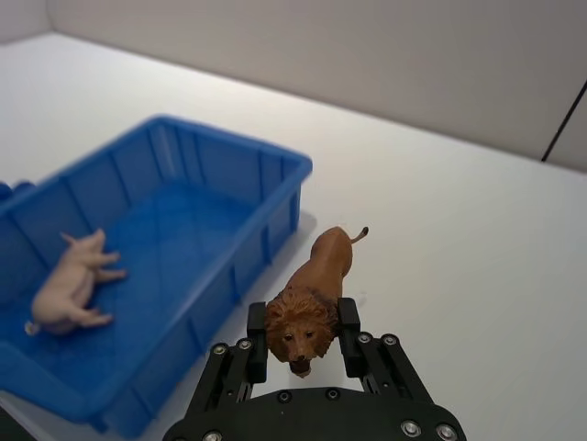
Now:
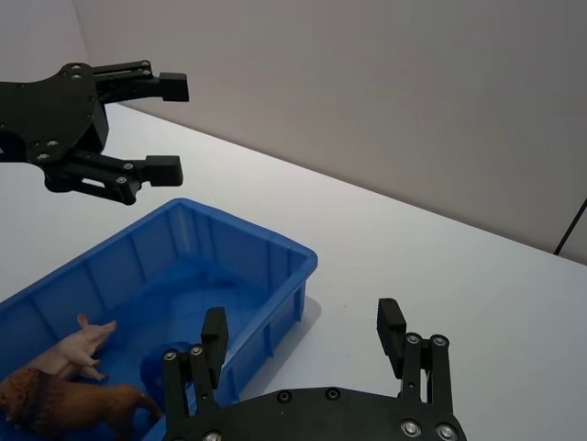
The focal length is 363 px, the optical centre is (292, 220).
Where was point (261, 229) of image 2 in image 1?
[250, 139]
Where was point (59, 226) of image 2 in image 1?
[30, 161]
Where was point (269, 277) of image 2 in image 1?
[261, 191]
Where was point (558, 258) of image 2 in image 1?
[545, 165]
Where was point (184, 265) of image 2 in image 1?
[171, 189]
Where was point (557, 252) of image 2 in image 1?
[545, 157]
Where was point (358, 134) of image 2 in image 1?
[342, 50]
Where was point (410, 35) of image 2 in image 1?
out of view
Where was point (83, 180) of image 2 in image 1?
moved
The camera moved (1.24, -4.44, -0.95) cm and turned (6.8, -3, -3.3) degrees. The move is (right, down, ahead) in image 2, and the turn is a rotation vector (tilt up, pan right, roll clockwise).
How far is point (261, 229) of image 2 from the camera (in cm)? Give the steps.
Match in image 1: (250, 139)
Lens distortion: small
With the camera's turn undone = (250, 139) rotated by (-6.8, 3, 3.3) degrees = (273, 182)
Disparity in y = 182 - 229 = -47 px
Pixels from centre = 182 - 220 = -38 px
Depth = (focal length * move down - pixels from centre * move ahead) / disparity = (363 * (-4.44) - (-38) * (-0.95)) / (-47) = (-1611.72 - 36.1) / (-47) = -1647.82 / (-47) = 35.1 cm
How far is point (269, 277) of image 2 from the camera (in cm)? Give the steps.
Match in image 1: (261, 191)
Lens distortion: small
With the camera's turn undone = (261, 191) rotated by (-6.8, 3, 3.3) degrees = (281, 233)
Disparity in y = 233 - 277 = -44 px
Pixels from centre = 233 - 220 = 13 px
Depth = (focal length * move down - pixels from centre * move ahead) / disparity = (363 * (-4.44) - 13 * (-0.95)) / (-44) = (-1611.72 - (-12.35)) / (-44) = -1599.37 / (-44) = 36.3 cm
